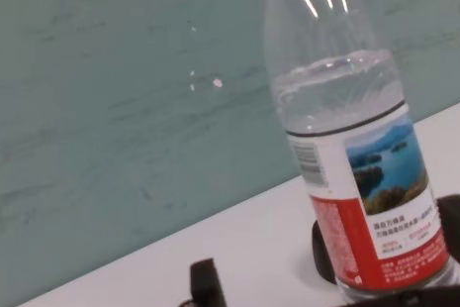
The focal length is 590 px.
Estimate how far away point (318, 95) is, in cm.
29.2
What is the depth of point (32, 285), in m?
0.56
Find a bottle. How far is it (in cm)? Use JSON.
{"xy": [335, 81], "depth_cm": 28.7}
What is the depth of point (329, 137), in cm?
29.3
